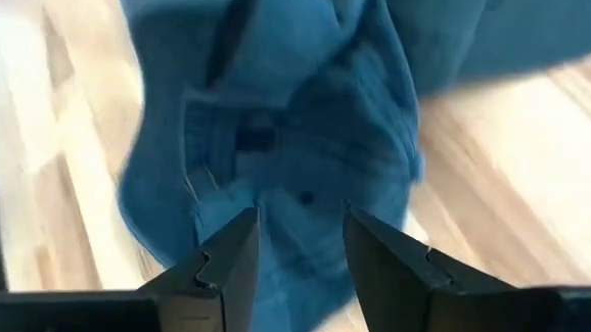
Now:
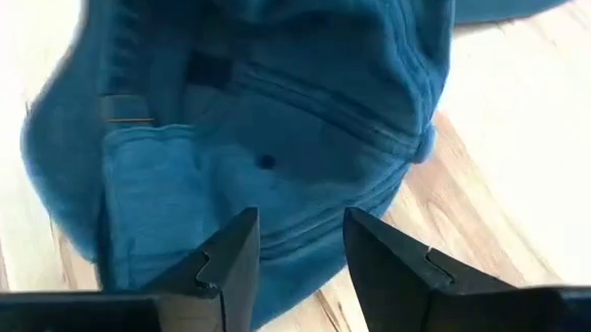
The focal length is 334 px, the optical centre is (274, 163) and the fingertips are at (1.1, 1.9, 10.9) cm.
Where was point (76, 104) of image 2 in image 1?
[154, 177]
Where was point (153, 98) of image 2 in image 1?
[214, 165]
